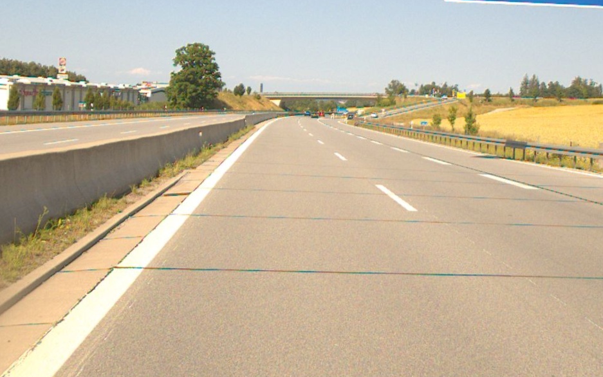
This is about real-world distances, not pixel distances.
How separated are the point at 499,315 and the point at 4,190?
5711 mm

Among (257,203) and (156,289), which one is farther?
(257,203)

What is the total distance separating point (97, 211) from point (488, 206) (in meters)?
6.96

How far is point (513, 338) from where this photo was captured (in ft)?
24.0

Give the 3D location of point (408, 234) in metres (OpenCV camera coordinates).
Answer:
(1.37, 0.56, 13.31)

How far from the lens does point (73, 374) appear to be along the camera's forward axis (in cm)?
606

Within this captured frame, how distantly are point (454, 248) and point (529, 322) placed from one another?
435 centimetres

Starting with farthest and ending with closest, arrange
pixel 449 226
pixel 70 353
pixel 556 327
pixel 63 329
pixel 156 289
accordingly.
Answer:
pixel 449 226
pixel 156 289
pixel 556 327
pixel 63 329
pixel 70 353

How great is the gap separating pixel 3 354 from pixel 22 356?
0.59ft

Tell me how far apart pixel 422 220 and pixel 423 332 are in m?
7.77

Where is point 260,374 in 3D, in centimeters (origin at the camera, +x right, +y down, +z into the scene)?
(-24, 103, 621)

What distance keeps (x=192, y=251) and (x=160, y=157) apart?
1320cm

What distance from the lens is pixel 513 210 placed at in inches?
683

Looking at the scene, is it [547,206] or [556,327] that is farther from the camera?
[547,206]

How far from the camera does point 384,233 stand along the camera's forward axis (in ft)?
43.7

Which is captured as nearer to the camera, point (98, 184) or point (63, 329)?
point (63, 329)

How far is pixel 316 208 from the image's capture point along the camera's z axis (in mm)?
16725

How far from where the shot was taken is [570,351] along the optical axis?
22.6 feet

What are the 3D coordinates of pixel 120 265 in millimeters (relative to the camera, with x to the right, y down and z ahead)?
(-1762, 706, 10227)

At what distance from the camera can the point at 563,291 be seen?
9283 millimetres

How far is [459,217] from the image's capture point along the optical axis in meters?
15.8

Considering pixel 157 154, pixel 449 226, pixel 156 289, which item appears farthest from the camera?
pixel 157 154

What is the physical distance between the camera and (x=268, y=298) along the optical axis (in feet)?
28.0
